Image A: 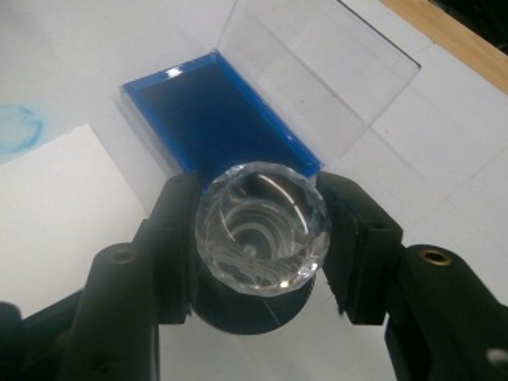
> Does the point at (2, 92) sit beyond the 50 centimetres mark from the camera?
No.
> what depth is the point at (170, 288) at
7.7 centimetres.
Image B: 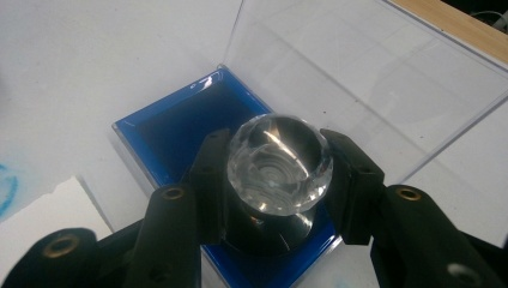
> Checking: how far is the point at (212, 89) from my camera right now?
18.0 centimetres.
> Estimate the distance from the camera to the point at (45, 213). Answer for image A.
20.4 centimetres.
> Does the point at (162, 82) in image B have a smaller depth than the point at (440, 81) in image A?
Yes.
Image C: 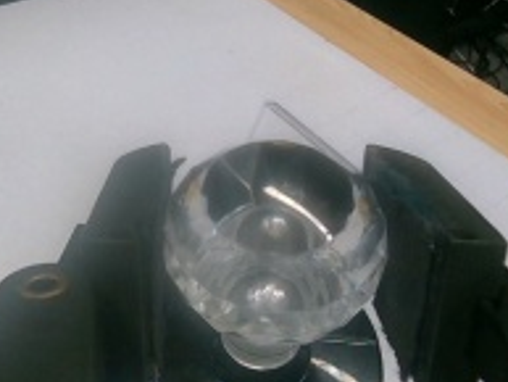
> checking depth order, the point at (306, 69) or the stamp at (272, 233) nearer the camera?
The stamp at (272, 233).
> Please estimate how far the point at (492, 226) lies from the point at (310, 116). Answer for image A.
15.5 centimetres.
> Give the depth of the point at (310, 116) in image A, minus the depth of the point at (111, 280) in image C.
20.8 centimetres.
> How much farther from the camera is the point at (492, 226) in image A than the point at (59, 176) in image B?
10.6 centimetres.
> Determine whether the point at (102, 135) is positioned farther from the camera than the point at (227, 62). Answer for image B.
No.
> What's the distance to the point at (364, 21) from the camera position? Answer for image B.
26.4 centimetres.
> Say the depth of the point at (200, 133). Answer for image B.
16.1 centimetres.
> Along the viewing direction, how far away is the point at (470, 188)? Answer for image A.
27.5 centimetres.
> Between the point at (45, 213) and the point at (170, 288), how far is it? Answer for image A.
16.9 centimetres.
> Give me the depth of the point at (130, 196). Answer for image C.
8.6 centimetres.
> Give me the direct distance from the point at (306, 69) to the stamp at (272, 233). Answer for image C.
39.5 centimetres.
